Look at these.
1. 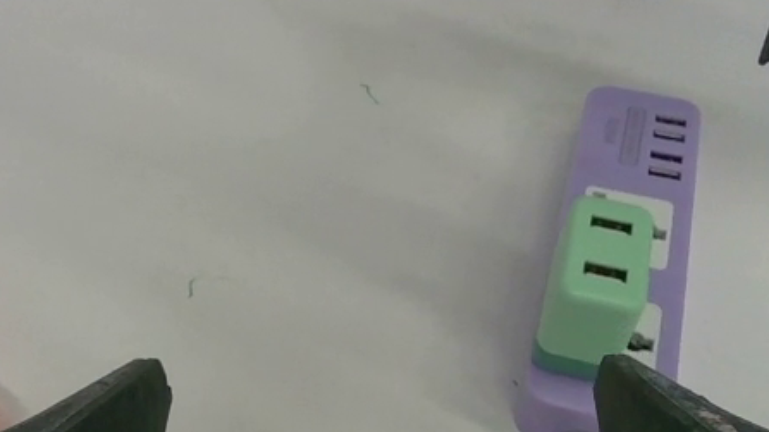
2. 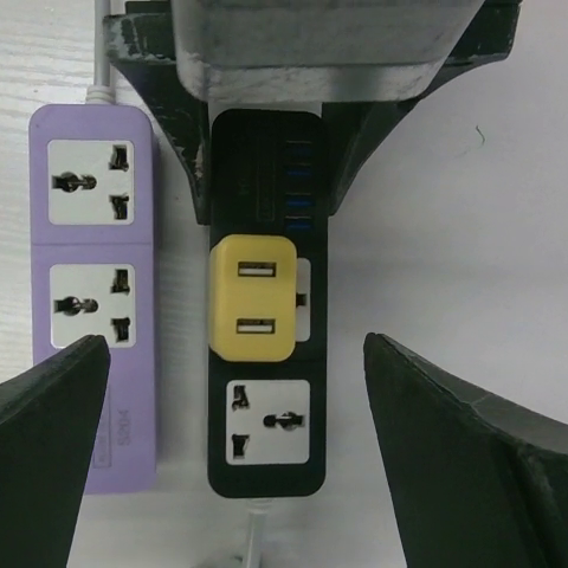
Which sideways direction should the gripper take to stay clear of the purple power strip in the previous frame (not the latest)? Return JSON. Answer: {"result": "left"}
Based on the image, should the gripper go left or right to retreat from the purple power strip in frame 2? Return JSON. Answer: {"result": "right"}
